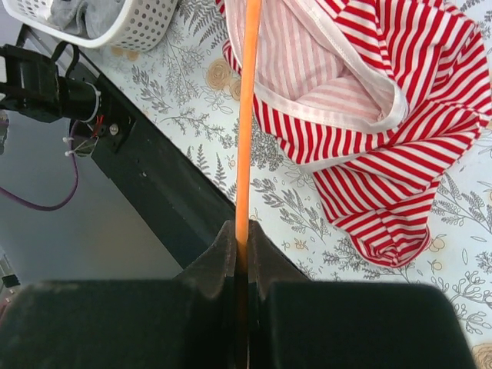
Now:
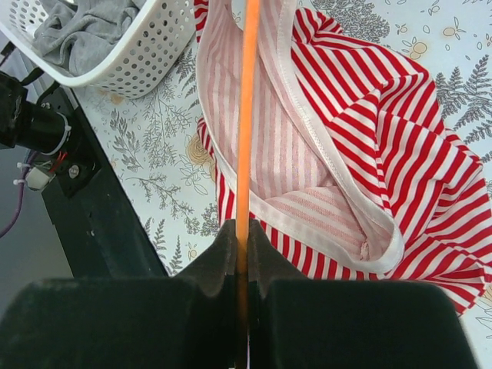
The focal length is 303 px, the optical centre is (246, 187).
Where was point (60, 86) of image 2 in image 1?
[79, 60]
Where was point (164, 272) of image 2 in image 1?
[212, 186]
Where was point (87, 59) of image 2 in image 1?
[101, 21]
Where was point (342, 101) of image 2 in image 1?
out of view
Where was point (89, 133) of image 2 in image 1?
[116, 94]
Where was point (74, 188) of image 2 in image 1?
[118, 143]
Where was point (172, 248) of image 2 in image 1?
[214, 164]
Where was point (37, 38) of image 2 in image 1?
[54, 13]
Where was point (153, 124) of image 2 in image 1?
[171, 67]
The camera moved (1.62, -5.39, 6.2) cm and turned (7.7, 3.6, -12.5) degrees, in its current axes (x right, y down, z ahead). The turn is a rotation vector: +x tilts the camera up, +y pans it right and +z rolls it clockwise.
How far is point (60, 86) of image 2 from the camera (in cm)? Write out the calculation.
In image 1: (79, 60)
Lens distortion: small
With the camera's turn undone = (79, 60) rotated by (-7.7, -3.6, 12.5) degrees = (90, 68)
Parallax in x = 90 - 60 = 30 px
Pixels from centre = 90 - 246 = -156 px
Depth = (focal length * move right - pixels from centre * move ahead) / parallax = (303 * 1.62 - (-156) * 6.2) / 30 = (490.86 - (-967.2)) / 30 = 1458.06 / 30 = 48.6 cm
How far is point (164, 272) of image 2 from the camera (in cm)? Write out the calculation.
In image 1: (212, 186)
Lens distortion: small
With the camera's turn undone = (212, 186) rotated by (-7.7, -3.6, 12.5) degrees = (189, 217)
Parallax in y = 217 - 272 = -55 px
Pixels from centre = 217 - 187 = 30 px
Depth = (focal length * move down - pixels from centre * move ahead) / parallax = (303 * (-5.39) - 30 * 6.2) / (-55) = (-1633.17 - 186) / (-55) = -1819.17 / (-55) = 33.1 cm
